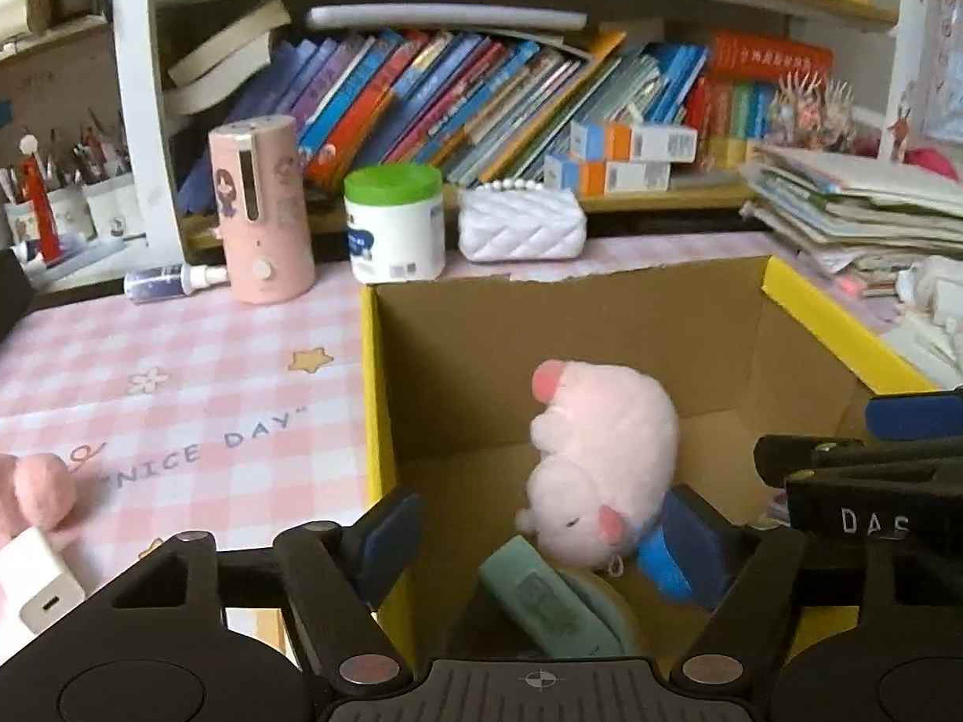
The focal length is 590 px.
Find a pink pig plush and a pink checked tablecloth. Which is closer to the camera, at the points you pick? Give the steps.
Pink pig plush: pixel (605, 451), depth ~ 27.3 cm
Pink checked tablecloth: pixel (173, 381), depth ~ 40.2 cm
Depths: 27.3 < 40.2
Closer: pink pig plush
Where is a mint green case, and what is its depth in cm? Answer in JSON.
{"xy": [549, 608], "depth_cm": 21.5}
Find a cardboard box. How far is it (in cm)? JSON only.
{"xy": [581, 326], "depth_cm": 32.5}
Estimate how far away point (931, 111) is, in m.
1.07
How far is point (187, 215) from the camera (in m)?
0.58
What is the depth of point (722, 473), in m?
0.35
